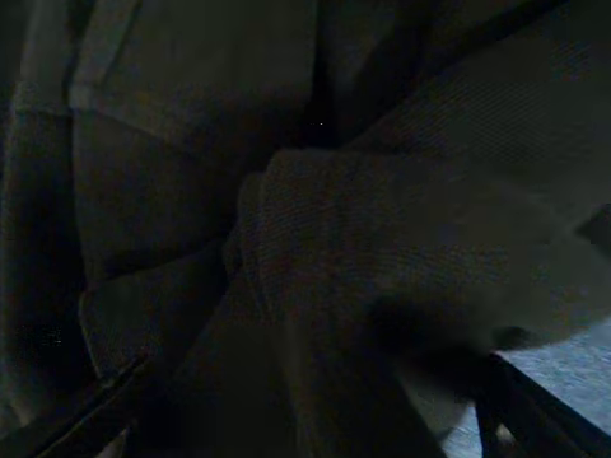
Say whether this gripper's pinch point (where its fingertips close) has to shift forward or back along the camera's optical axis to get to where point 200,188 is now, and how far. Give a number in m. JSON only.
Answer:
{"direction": "forward", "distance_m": 0.023}

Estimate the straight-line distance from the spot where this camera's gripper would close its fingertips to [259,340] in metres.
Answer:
0.016

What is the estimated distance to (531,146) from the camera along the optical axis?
0.080 m

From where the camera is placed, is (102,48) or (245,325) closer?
(245,325)

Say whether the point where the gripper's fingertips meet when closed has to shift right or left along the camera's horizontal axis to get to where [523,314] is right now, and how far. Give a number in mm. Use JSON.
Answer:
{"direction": "right", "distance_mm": 42}

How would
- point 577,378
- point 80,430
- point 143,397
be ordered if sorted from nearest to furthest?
point 80,430, point 143,397, point 577,378

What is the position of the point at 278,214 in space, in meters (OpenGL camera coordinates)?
(-0.006, 0.003, -0.085)

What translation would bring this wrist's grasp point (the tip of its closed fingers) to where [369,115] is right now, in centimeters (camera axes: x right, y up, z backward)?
(1.8, 6.4, -1.3)

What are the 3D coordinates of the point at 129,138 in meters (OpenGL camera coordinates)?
(-0.051, 0.026, -0.118)

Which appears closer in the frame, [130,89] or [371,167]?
[371,167]

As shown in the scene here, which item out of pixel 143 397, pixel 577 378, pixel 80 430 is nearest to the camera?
pixel 80 430

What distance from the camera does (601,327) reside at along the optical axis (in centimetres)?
10.7

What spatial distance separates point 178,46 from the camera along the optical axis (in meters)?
0.119

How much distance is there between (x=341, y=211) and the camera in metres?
0.079

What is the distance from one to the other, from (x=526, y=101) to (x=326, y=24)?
5.9 centimetres

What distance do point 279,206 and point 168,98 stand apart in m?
0.056

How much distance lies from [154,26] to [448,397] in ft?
0.415

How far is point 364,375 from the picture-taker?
0.229ft

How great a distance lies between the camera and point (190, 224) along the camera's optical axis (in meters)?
0.117

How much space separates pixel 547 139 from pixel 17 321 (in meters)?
0.134

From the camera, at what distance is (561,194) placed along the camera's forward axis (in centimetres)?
8.0

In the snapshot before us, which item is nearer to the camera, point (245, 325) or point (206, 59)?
point (245, 325)

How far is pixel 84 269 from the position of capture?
118 mm

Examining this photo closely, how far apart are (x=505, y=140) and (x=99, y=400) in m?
0.089

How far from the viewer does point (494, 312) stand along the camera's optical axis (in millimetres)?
76

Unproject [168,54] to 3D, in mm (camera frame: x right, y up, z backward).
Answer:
(-40, 51, -119)

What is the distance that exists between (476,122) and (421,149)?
12mm
